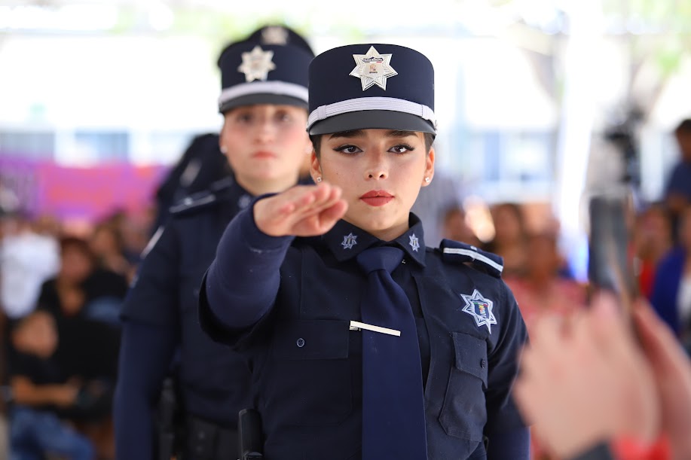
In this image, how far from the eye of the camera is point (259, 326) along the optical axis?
3.89 metres

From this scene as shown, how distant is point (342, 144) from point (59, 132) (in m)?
36.8

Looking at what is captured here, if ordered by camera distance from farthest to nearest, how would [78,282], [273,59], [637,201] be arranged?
[637,201], [78,282], [273,59]

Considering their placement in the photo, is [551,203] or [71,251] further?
[551,203]

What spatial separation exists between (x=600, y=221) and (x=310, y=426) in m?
1.68

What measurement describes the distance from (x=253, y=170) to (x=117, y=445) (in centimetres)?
101

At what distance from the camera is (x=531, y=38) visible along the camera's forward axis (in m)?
37.3

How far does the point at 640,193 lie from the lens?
22656 mm

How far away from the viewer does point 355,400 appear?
3832 mm

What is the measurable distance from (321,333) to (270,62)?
2.30 metres

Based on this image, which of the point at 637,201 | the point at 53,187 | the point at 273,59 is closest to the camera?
the point at 273,59

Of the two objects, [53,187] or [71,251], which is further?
[53,187]

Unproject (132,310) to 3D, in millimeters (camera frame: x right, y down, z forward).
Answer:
(-663, 251, 5562)

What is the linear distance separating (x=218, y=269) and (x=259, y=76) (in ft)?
7.81

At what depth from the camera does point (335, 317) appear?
393cm

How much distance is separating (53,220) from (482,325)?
19.9 m

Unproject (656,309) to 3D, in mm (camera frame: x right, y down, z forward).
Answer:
(2098, 538, 12055)

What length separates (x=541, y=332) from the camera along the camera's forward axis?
94.0 inches

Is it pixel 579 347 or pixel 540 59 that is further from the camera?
pixel 540 59

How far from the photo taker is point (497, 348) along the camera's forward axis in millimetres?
4273

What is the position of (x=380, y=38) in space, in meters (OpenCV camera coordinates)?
(0.69, -3.84, 35.84)

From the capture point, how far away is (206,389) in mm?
5445

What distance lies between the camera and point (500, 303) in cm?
433
